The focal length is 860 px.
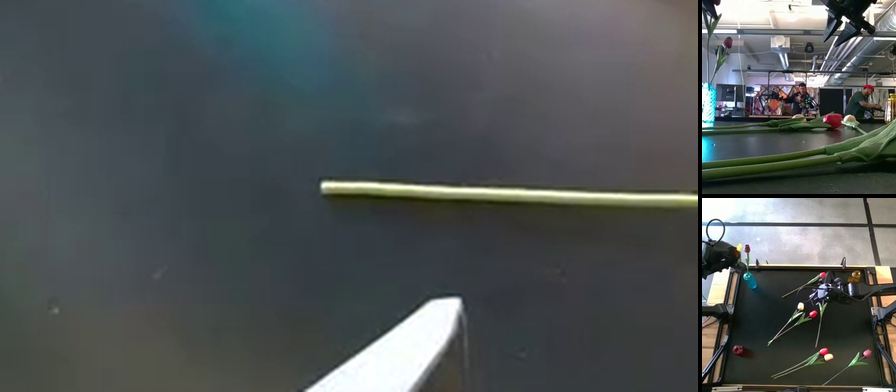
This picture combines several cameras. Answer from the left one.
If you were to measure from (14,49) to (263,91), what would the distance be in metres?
0.148

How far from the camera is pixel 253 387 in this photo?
0.369 meters

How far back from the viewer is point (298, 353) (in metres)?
0.371

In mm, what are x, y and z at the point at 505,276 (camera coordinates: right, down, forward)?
(66, 34, 359)

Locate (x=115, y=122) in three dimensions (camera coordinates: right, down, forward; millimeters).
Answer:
(-110, -36, 462)

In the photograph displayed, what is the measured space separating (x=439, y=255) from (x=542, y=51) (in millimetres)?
117

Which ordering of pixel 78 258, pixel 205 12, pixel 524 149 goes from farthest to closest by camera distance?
1. pixel 205 12
2. pixel 78 258
3. pixel 524 149

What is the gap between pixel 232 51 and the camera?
0.465 metres

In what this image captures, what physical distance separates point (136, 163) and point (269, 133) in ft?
0.211

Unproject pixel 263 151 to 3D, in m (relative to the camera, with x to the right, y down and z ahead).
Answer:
(-0.037, -0.021, 0.427)

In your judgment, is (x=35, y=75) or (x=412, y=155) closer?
(x=412, y=155)

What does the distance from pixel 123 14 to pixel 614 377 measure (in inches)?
12.88

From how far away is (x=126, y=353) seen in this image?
0.394 metres

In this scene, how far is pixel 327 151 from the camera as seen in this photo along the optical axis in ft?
1.367

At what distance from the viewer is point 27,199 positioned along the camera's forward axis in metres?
0.453

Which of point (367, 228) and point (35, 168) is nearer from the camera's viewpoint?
point (367, 228)

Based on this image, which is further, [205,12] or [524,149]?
[205,12]

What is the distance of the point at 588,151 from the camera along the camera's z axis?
376 mm

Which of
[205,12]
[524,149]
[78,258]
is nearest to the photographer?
[524,149]

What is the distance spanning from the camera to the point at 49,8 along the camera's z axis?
1.697 feet

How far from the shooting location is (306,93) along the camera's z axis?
1.440 feet

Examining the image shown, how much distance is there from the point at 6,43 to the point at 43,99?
0.050m

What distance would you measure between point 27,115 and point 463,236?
23.8 cm
